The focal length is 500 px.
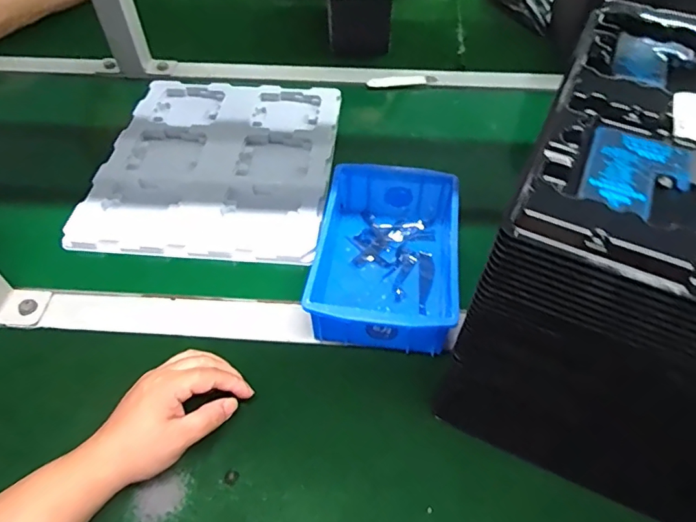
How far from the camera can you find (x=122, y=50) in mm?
750

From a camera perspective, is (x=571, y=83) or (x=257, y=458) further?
(x=257, y=458)

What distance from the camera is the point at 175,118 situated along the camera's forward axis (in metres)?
0.716

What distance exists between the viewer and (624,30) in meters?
0.387

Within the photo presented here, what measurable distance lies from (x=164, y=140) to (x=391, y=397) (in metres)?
0.467

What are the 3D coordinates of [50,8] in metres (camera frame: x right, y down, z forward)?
(-0.517, -0.439, 0.870)

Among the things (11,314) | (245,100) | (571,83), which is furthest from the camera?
(245,100)

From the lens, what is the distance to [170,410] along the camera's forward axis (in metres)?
0.374

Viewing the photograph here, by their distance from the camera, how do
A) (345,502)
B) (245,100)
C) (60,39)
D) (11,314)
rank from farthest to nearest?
(60,39) > (245,100) > (11,314) > (345,502)

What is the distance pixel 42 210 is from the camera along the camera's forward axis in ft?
2.168

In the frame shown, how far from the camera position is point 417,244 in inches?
21.50

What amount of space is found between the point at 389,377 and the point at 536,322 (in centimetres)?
19.2

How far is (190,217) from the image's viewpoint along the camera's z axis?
22.70 inches

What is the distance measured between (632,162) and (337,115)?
478 mm

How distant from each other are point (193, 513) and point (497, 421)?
0.241 meters

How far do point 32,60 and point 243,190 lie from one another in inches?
19.93

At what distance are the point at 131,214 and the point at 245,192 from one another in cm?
13.5

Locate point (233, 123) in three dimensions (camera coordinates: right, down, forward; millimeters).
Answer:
(-157, -189, 685)

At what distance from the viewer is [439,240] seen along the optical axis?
0.551 metres

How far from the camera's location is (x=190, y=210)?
1.922 ft

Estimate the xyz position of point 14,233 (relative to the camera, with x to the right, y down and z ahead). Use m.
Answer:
(-0.445, -0.037, 0.667)

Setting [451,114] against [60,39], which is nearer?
[451,114]

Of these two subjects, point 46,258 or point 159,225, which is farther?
point 46,258
